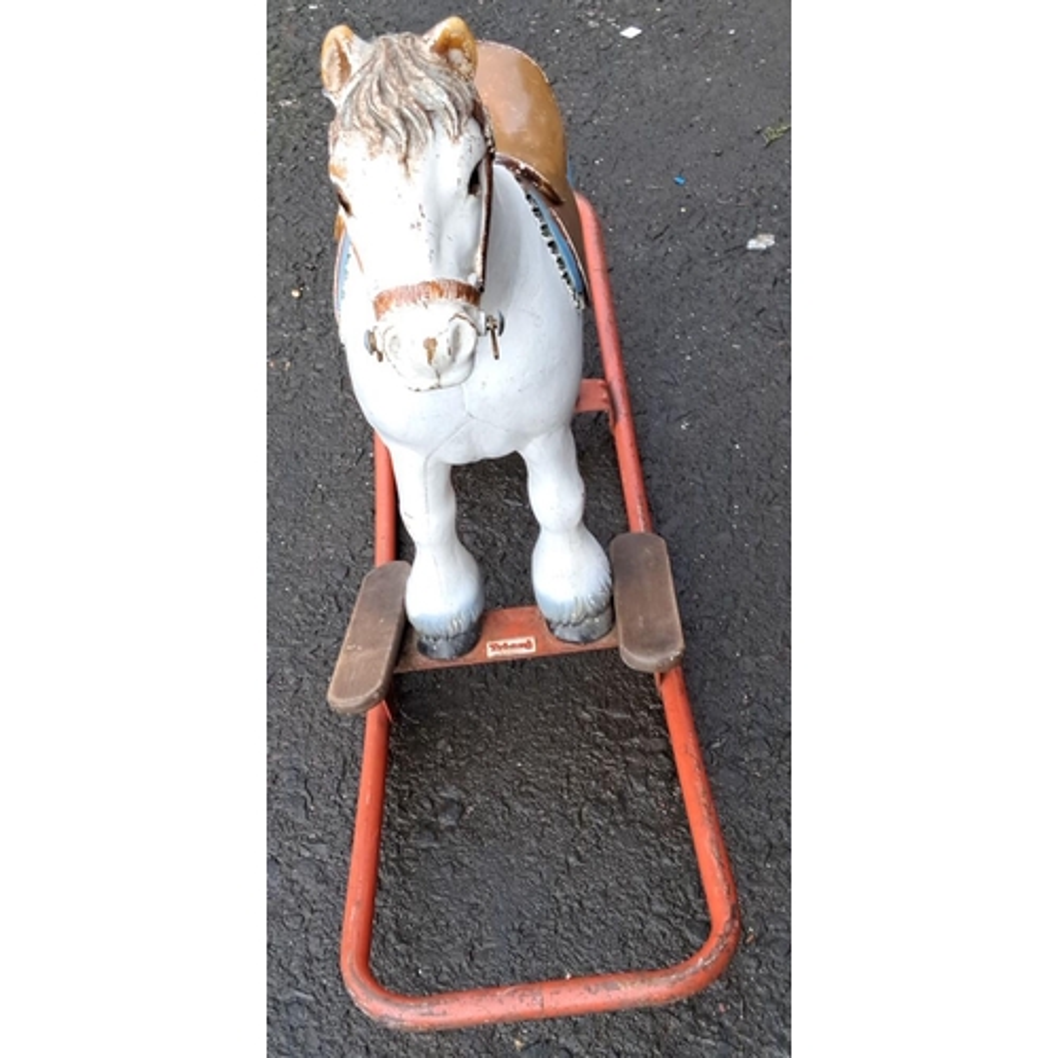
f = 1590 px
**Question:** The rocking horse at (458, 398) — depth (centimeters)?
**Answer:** It's 115.1 centimeters away.

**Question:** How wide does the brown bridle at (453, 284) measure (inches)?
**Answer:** Probably around 3.8 inches.

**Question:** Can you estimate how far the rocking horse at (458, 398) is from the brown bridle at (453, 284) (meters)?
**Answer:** About 0.158 meters apart.

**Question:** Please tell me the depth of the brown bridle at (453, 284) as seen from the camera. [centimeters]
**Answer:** 100.5 centimeters.

